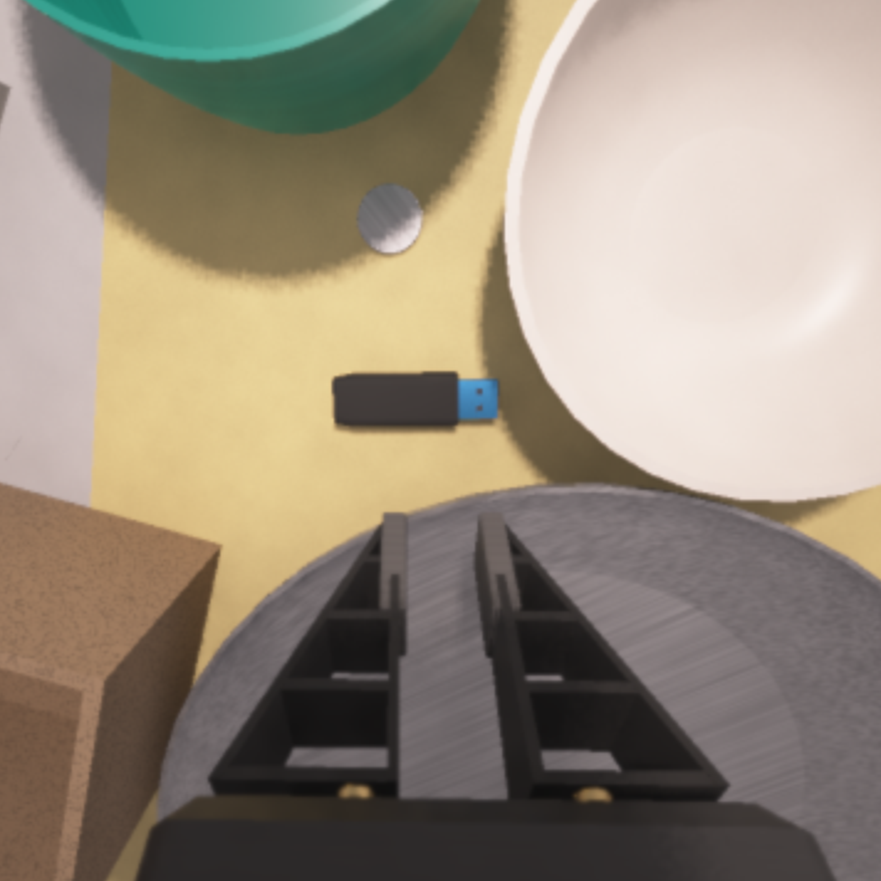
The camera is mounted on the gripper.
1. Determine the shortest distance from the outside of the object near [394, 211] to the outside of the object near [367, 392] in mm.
Around 35 mm.
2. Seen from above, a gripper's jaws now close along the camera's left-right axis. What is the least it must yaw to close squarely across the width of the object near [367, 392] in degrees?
Around 86°.
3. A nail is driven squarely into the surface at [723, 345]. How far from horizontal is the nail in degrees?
Around 82°.
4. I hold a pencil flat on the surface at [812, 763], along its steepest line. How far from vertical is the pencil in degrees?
Around 70°.
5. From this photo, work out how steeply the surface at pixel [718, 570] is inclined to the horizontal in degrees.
Around 27°.
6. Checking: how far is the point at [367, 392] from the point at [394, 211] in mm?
Around 53 mm.
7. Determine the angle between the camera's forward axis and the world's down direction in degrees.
Around 13°.
